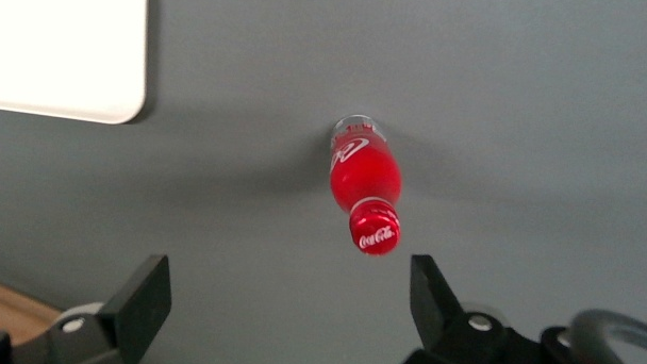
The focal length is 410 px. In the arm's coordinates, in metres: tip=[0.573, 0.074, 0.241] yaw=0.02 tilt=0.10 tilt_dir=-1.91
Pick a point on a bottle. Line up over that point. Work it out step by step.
Bottle: pixel (364, 168)
Spot straight below the gripper: (311, 118)
Gap right in the picture ≈ 0.039 m
Gap up in the picture ≈ -0.003 m
Picture right, in the arm's axes = (cos(yaw), sin(yaw)) = (cos(0.02), sin(0.02)) = (1.000, 0.020)
Picture up, in the arm's axes = (-sin(yaw), cos(yaw)) = (-0.020, 1.000)
Move = gap right × picture right + gap up × picture up = 0.039 × (1.000, 0.020) + (-0.003) × (-0.020, 1.000) = (0.039, -0.002) m
Goal = tip + move = (0.573, 0.074) + (0.039, -0.002) = (0.612, 0.072) m
Distance to move = √(0.039² + (-0.002)²) = 0.039 m
Lined up to begin with (within 0.02 m)? 0.039 ≥ 0.02, so no
